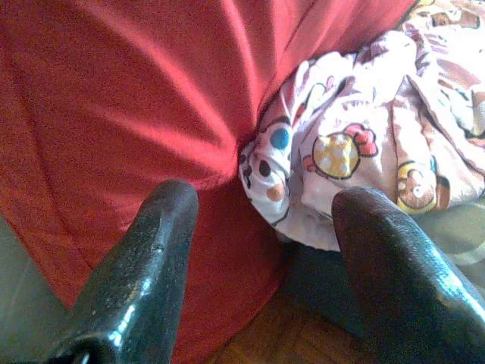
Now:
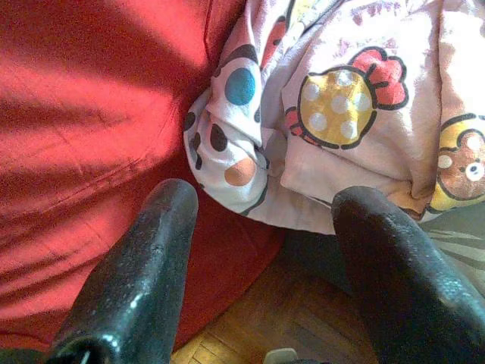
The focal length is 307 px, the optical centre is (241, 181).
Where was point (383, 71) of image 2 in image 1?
[363, 136]
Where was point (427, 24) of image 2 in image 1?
[385, 113]
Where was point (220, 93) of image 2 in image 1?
[267, 142]
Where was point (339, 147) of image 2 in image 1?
[339, 178]
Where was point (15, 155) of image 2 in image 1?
[191, 153]
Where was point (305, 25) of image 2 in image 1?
[313, 109]
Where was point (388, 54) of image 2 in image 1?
[365, 127]
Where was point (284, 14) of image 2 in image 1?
[304, 102]
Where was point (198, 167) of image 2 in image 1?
[248, 187]
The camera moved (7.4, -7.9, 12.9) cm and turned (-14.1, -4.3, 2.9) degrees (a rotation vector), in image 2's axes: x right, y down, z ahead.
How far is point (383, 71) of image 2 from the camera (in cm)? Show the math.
In image 1: (363, 136)
Lens distortion: small
Corrected for the turn = (363, 136) rotated by (14.1, 4.3, -2.9) degrees = (396, 43)
Parallax in y = 43 - 71 = -28 px
Pixels from centre = 43 - 181 = -138 px
Depth = (focal length * move down - pixels from centre * move ahead) / parallax = (307 * (-7.9) - (-138) * 12.9) / (-28) = (-2425.3 - (-1780.2)) / (-28) = -645.1 / (-28) = 23.0 cm
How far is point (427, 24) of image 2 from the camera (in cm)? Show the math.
In image 1: (385, 113)
Lens distortion: small
Corrected for the turn = (385, 113) rotated by (14.1, 4.3, -2.9) degrees = (424, 13)
Parallax in y = 13 - 24 = -11 px
Pixels from centre = 13 - 181 = -168 px
Depth = (focal length * move down - pixels from centre * move ahead) / parallax = (307 * (-7.9) - (-168) * 12.9) / (-11) = (-2425.3 - (-2167.2)) / (-11) = -258.1 / (-11) = 23.5 cm
